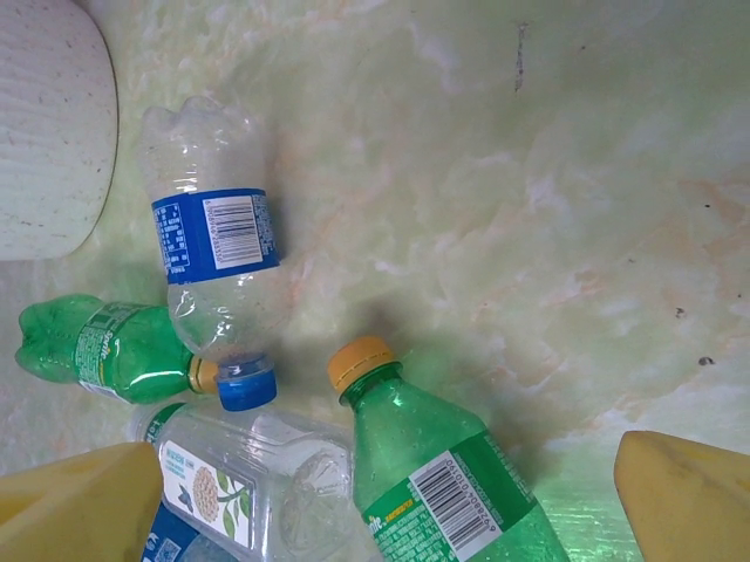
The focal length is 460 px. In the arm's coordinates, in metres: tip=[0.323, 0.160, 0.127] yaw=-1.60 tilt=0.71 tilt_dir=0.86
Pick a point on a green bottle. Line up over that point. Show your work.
Green bottle: pixel (441, 497)
Spot straight below the gripper: (540, 365)
Offset right in the picture: about -0.019 m
Offset up in the picture: about -0.038 m
Picture right, in the arm's axes = (cos(yaw), sin(yaw)) = (cos(-1.60), sin(-1.60)) = (-0.029, -1.000)
Picture up, in the arm's axes = (-sin(yaw), cos(yaw)) = (1.000, -0.029)
Move = offset right * picture right + offset up * picture up = -0.019 * (-0.029, -1.000) + (-0.038) * (1.000, -0.029) = (-0.037, 0.020) m
Target = tip + move = (0.323, 0.160) + (-0.037, 0.020) = (0.286, 0.180) m
Length of the move = sqrt((-0.037)^2 + 0.020^2) = 0.042 m
Lined up before moving (within 0.02 m)? 0.042 >= 0.02, so no
